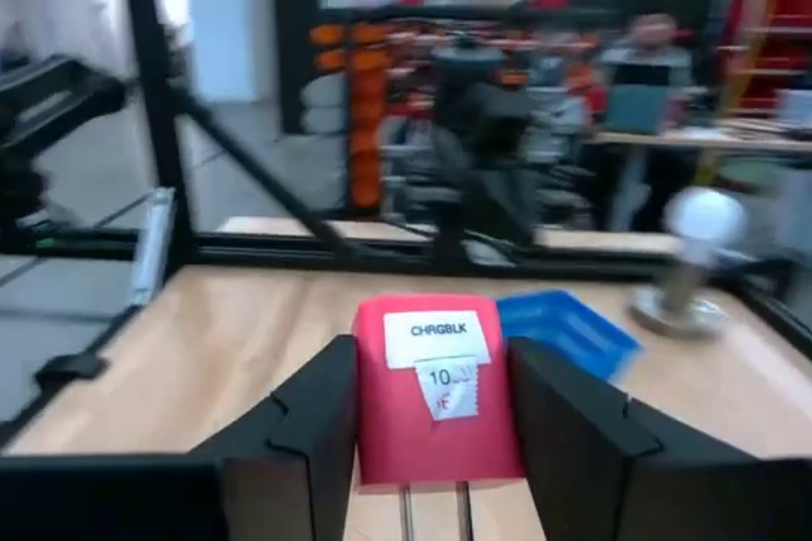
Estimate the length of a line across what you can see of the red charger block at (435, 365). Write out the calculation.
Real size ~ 3.5 cm
Opposite edges: (432, 295), (442, 481)
Size in the image = sqrt((442 - 432)**2 + (481 - 295)**2) = 186 px
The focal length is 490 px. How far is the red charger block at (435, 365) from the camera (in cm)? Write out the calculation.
Depth = focal length * real size / size in the image = 490 * 3.5 / 186 = 9.2 cm
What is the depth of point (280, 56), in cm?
339.0
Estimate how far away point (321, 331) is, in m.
0.526
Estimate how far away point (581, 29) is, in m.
1.886
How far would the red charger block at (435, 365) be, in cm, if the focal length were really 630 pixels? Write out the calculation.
Depth = focal length * real size / size in the image = 630 * 3.5 / 186 = 11.9 cm
